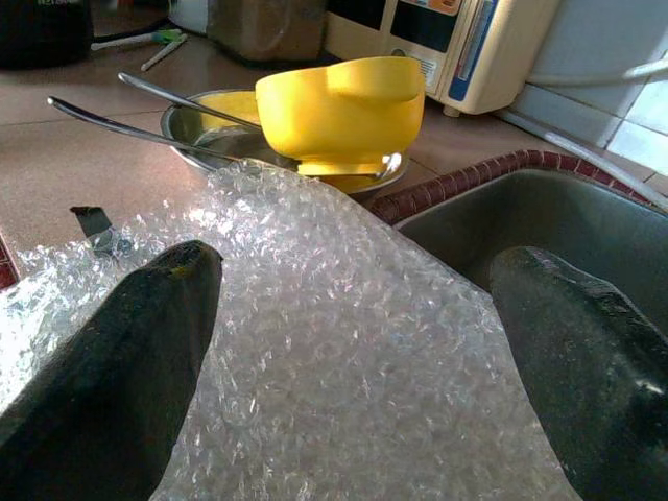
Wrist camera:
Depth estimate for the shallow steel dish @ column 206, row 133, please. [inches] ~12.0 inches.
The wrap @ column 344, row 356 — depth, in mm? ~137 millimetres.
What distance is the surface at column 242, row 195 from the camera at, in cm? ~19.3 centimetres.
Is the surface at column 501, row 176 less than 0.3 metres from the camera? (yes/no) No.
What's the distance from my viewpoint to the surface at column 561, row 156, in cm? ~42.8 centimetres.
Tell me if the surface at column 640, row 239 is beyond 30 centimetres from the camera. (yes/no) Yes.
